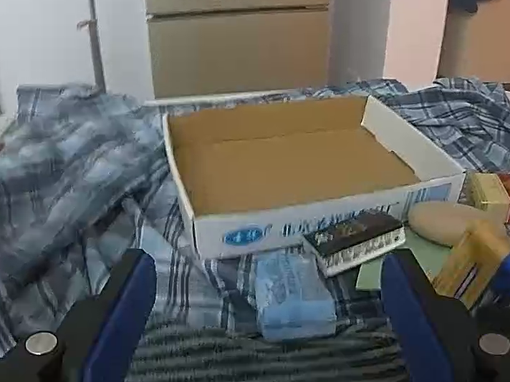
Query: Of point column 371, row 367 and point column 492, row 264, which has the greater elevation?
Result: point column 492, row 264
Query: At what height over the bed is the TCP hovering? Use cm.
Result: 10.4
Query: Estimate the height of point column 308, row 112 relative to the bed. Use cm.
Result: 2.3
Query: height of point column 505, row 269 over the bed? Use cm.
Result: 7.2
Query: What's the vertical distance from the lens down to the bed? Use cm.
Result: 18.8
